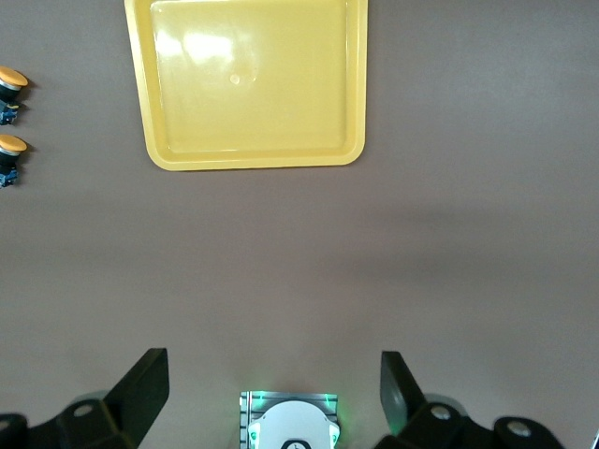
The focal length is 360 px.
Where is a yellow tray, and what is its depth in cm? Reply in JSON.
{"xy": [254, 84], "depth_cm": 55.0}
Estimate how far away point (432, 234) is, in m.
0.630
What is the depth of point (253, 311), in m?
0.670
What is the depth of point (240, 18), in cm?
52.2
